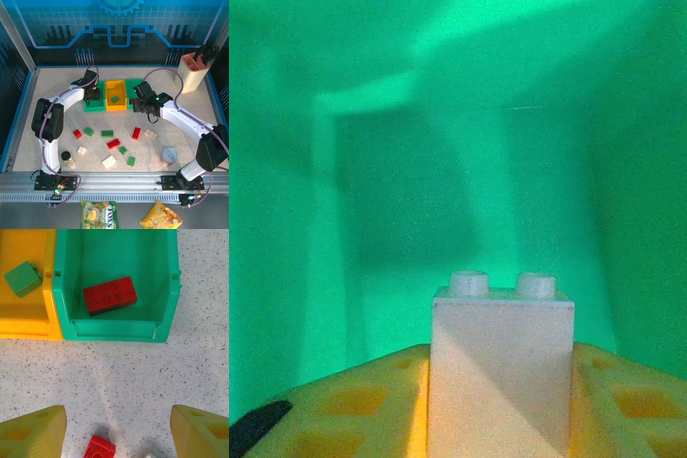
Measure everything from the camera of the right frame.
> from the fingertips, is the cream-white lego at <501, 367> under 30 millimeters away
Yes
